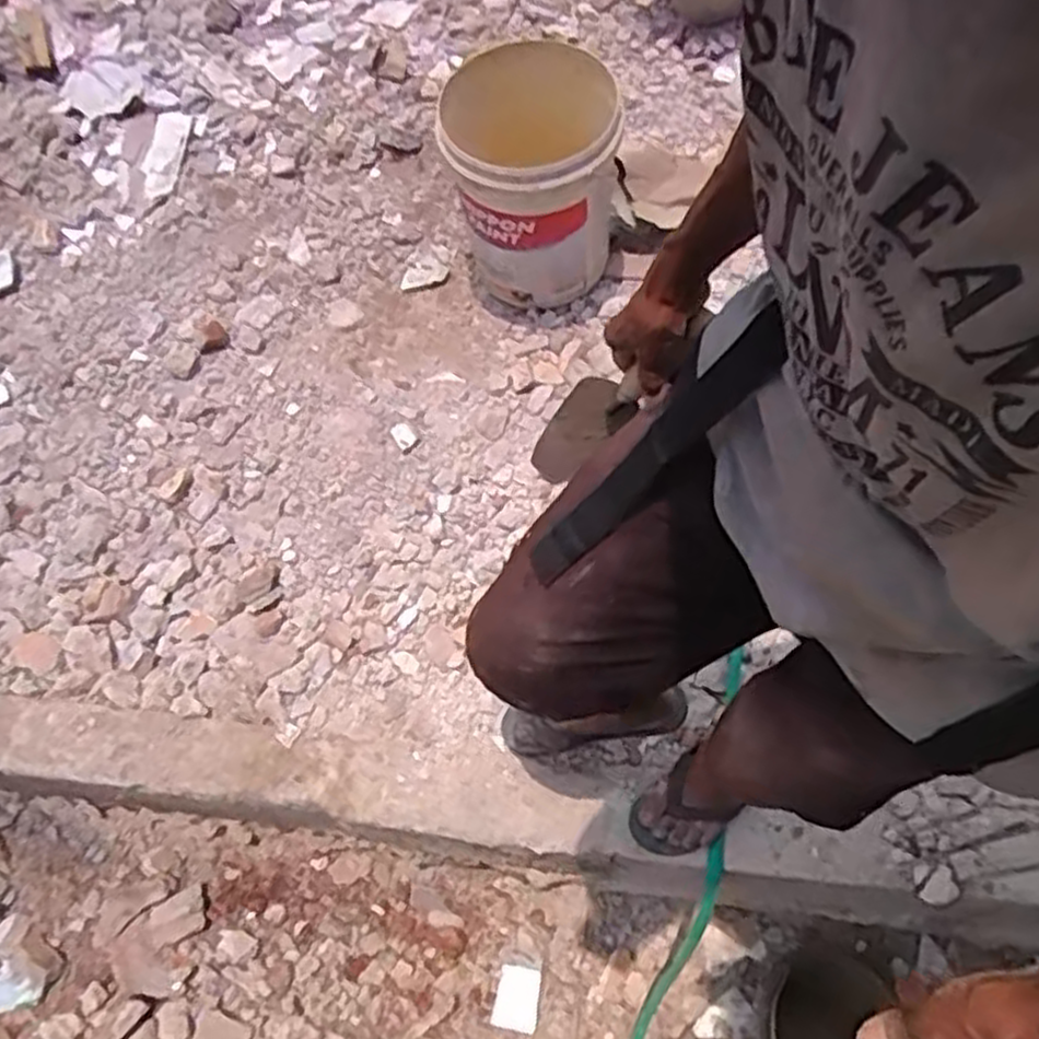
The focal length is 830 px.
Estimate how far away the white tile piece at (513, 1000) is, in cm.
150.1
